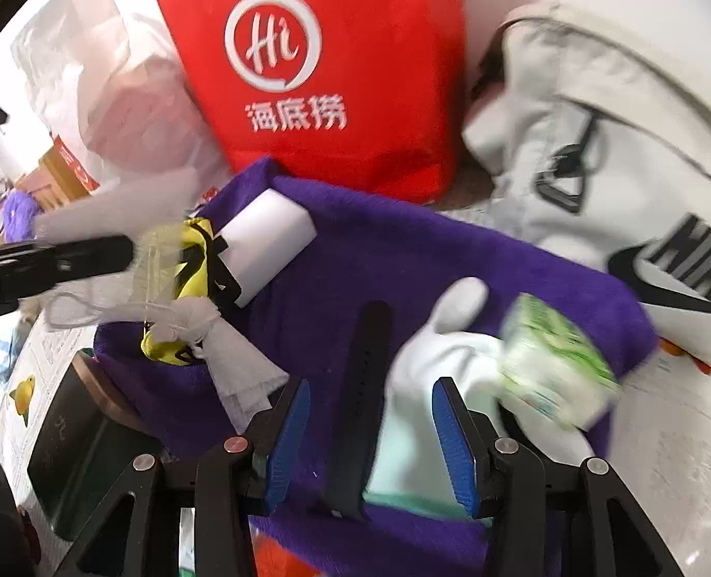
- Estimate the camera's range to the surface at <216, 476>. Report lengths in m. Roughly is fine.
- Approximately 0.06 meters.
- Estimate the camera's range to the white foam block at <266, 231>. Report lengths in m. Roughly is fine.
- Approximately 0.21 meters.
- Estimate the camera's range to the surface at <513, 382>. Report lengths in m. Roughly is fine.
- Approximately 0.12 meters.
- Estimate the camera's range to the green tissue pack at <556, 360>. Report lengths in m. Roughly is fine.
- Approximately 0.11 meters.
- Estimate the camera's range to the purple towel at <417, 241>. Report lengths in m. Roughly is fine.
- Approximately 0.22 meters.
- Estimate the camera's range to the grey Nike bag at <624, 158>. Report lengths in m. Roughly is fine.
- Approximately 0.12 meters.
